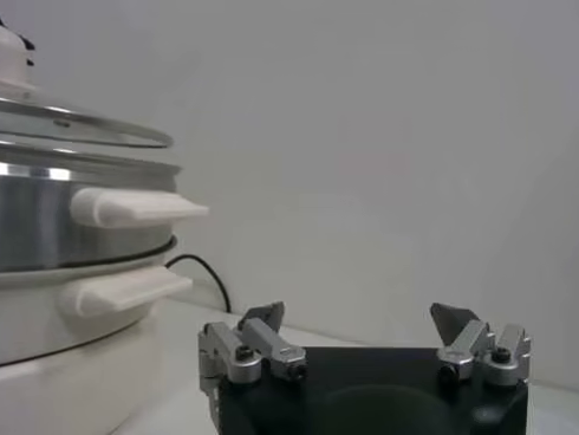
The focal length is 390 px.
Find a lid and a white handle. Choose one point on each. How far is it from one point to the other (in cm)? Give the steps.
Lid: at (4, 108), depth ≈ 21.7 cm
White handle: at (104, 207), depth ≈ 23.2 cm
Gap in the image plane ≈ 7.3 cm
Depth gap = 23.2 − 21.7 = 1.5 cm
Straight-line distance = √(gap in the image plane² + depth gap²) = √(7.3² + 1.5²) = 7.5 cm
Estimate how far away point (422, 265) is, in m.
0.54
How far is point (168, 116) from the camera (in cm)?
63.3
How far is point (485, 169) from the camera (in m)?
0.51
